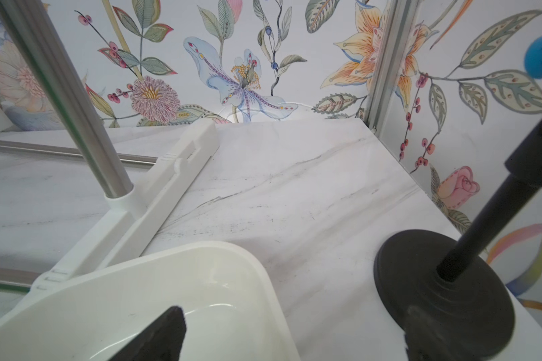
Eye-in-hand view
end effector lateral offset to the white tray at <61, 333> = 146 millimeters left
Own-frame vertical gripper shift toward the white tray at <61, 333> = down
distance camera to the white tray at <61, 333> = 142 millimeters
